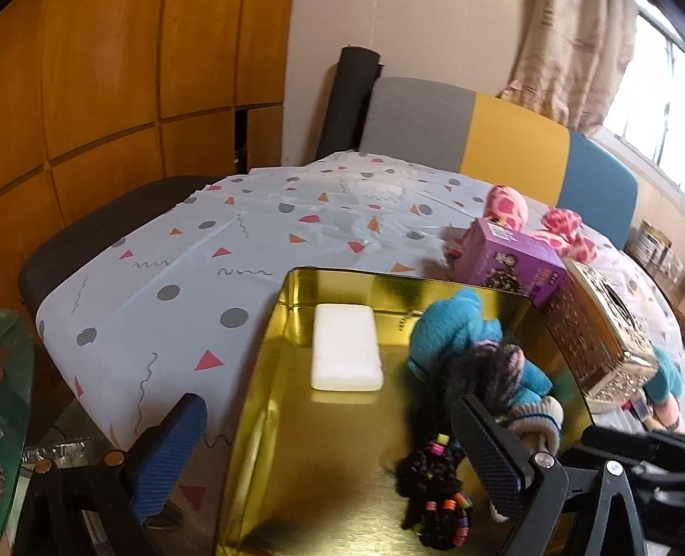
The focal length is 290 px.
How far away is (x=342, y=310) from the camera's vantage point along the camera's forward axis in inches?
11.48

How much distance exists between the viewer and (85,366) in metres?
0.211

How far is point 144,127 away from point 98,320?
27.98 inches

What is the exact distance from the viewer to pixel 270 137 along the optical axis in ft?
4.280

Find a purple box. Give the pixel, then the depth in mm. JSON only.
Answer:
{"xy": [513, 263], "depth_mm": 289}

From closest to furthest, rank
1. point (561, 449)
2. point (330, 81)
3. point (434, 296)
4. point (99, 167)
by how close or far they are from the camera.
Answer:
point (561, 449) → point (434, 296) → point (99, 167) → point (330, 81)

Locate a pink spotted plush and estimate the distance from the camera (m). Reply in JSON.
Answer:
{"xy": [508, 205], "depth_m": 0.374}

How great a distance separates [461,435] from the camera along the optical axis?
0.094m

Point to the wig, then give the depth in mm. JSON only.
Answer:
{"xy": [441, 473], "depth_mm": 154}

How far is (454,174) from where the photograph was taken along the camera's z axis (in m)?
0.799

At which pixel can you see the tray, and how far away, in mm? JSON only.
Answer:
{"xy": [260, 406], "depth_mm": 199}

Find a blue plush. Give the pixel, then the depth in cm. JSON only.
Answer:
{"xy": [455, 325], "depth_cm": 23.0}

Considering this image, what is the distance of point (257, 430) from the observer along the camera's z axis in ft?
0.630

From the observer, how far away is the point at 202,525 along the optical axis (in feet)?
0.426

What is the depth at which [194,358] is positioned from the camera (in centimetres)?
24.6

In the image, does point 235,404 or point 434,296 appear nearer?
point 235,404

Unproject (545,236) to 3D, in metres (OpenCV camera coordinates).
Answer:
(0.326, -0.075, 0.386)

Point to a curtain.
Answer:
[570,43]

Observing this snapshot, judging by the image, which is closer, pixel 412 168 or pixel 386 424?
pixel 386 424

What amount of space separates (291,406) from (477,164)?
1.002 metres

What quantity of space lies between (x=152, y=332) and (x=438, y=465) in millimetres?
296

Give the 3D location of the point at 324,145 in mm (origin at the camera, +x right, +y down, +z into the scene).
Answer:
(-73, -573, 1169)

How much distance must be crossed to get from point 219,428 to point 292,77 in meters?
1.552
